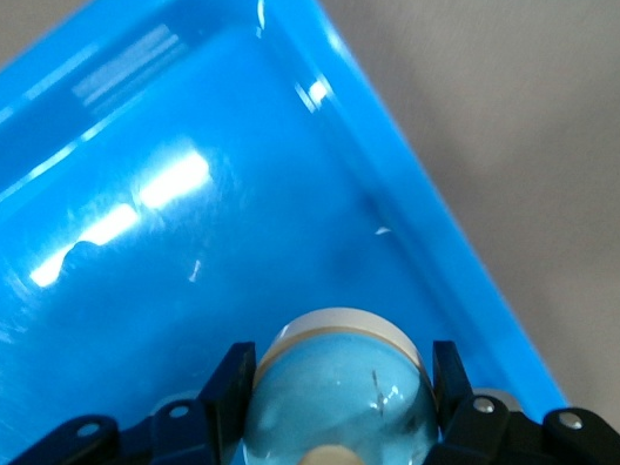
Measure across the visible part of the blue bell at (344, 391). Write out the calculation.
True size ≈ 5.4 cm
Edge pixels: (253, 391), (432, 391)
Apparent size = 432 − 253 = 179 px
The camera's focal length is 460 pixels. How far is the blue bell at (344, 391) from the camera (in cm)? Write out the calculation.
Distance = focal length × true size / apparent size = 460 × 5.4 / 179 = 13.9 cm
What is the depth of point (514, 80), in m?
0.184
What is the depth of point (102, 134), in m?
0.187
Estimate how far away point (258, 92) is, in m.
0.183
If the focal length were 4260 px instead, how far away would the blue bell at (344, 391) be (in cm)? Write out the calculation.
Distance = focal length × true size / apparent size = 4260 × 5.4 / 179 = 128.5 cm
